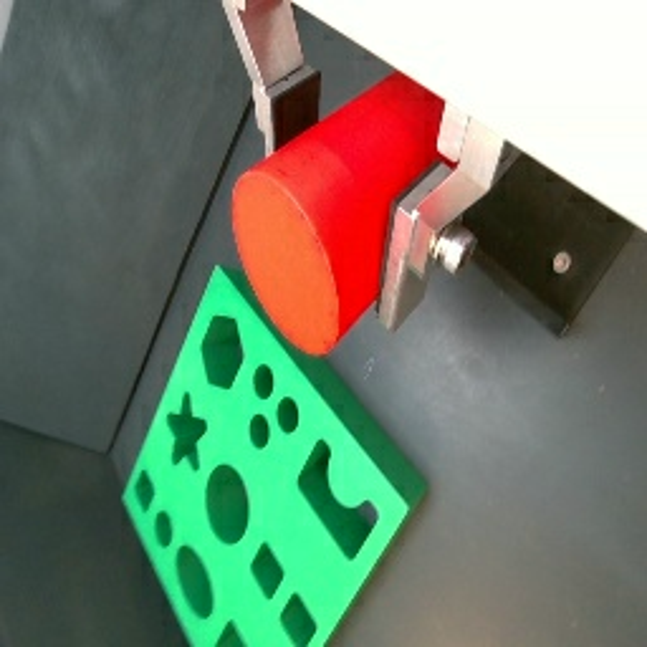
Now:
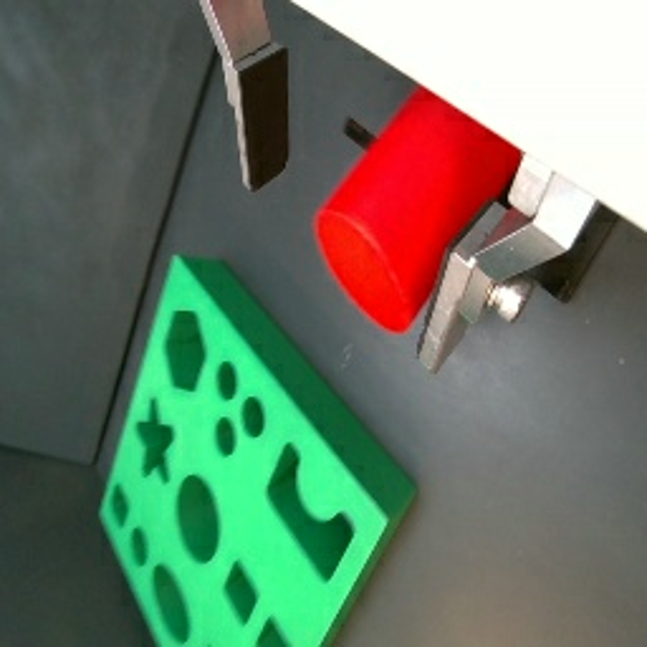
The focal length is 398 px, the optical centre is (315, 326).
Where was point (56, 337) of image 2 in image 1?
[86, 329]
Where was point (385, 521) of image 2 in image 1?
[406, 509]
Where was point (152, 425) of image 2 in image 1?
[185, 418]
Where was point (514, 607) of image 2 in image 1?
[508, 588]
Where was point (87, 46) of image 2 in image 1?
[143, 70]
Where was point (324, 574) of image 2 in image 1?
[348, 555]
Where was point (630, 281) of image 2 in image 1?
[611, 326]
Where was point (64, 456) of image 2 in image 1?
[81, 442]
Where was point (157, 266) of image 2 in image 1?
[187, 272]
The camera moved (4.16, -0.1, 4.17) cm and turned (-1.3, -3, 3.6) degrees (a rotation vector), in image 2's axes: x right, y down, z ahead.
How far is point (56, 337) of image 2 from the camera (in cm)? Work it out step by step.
Same point in image 1: (86, 329)
Lens distortion: small
Corrected for the turn = (86, 329) rotated by (1.3, 3, -3.6) degrees = (113, 333)
Shift in x = 113 - 56 = 57 px
Pixels from centre = 113 - 315 = -202 px
Depth = (focal length * move right - pixels from centre * move ahead) / shift = (398 * 4.16 - (-202) * 4.17) / 57 = (1655.68 - (-842.34)) / 57 = 2498.02 / 57 = 43.8 cm
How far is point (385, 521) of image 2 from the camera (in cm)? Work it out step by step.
Same point in image 1: (406, 509)
Lens distortion: small, but non-square pixels can throw off triangulation
Depth ~ 22.6 cm
